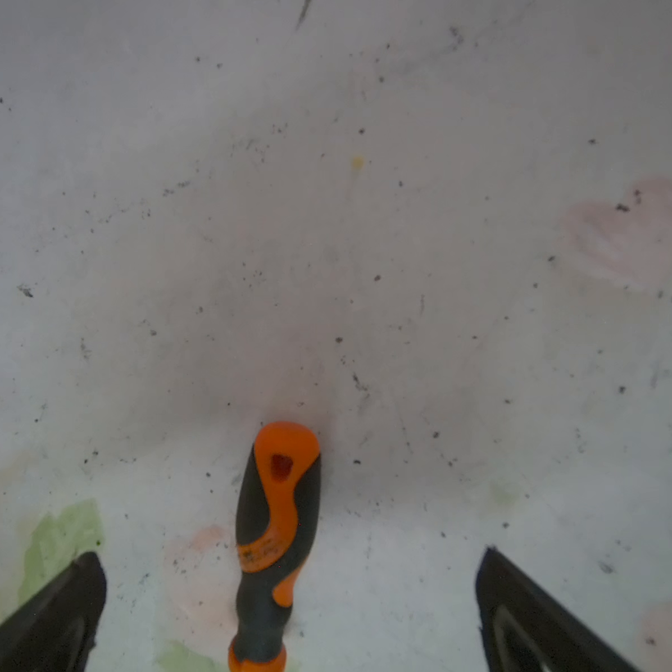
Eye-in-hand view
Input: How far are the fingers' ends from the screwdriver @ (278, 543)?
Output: 17 mm.
